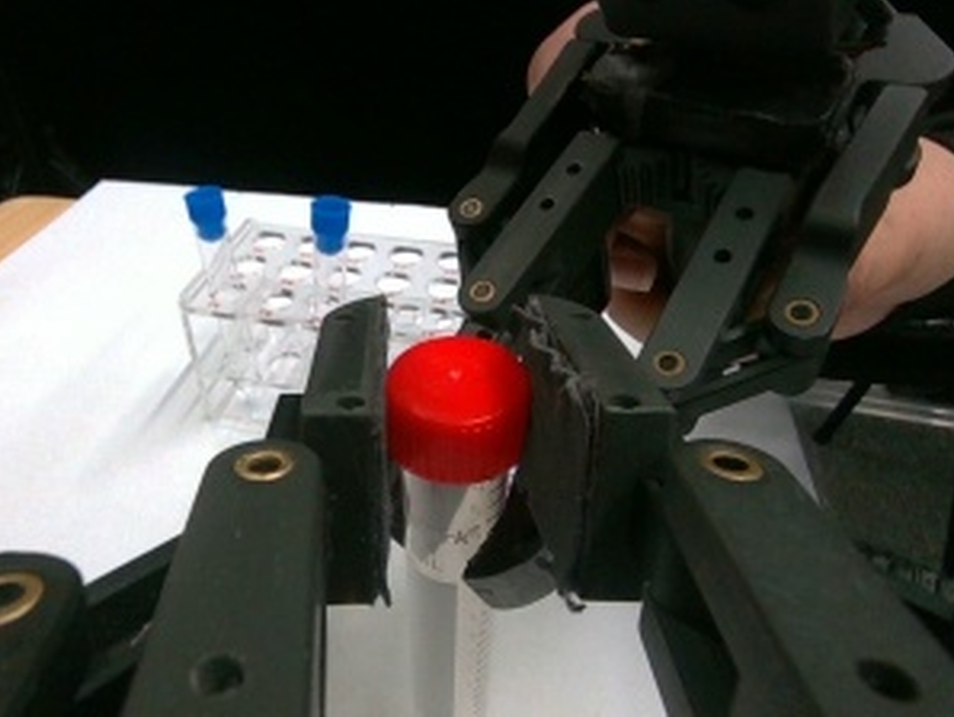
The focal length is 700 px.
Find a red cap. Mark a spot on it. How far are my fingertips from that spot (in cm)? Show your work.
Where the fingertips would meet: at (454, 374), depth ≈ 11.2 cm
Red cap: at (459, 388), depth ≈ 8.8 cm
Forward = object depth - fingertip depth = 8.8 - 11.2 = -2.4 cm
Right of the fingertips ≈ -0.2 cm
Down from the fingertips ≈ 0.0 cm
Total distance = sqrt(forward^2 + right^2 + down^2) = sqrt((-2.4)^2 + (-0.2)^2 + 0.0^2) = 2.4 cm
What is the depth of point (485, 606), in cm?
10.6
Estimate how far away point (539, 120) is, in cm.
16.1
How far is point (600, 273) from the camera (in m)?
0.173
